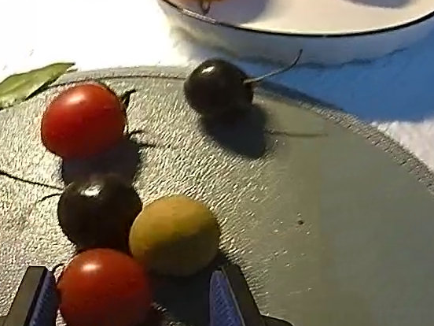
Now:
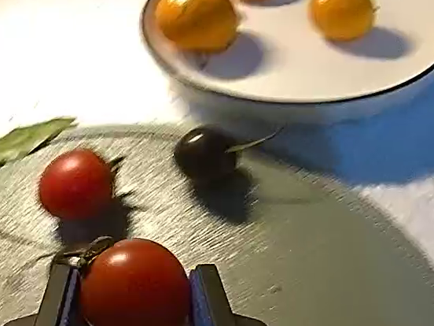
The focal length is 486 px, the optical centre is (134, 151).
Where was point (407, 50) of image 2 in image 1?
[410, 0]
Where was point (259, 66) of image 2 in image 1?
[263, 11]
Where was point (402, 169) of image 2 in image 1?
[414, 108]
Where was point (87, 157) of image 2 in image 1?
[94, 91]
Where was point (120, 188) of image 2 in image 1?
[130, 125]
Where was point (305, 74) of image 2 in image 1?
[312, 16]
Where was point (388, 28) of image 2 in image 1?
out of view
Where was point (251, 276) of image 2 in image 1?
[274, 210]
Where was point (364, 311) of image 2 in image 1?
[394, 241]
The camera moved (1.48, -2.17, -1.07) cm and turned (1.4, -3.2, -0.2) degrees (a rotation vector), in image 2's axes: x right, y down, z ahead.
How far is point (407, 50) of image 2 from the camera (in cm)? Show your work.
Same point in image 1: (410, 0)
Lens distortion: too large to triangulate
Depth by eye: about 23.0 cm
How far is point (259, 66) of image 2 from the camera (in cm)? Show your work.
Same point in image 1: (263, 11)
Lens distortion: too large to triangulate
Depth by eye: about 25.2 cm
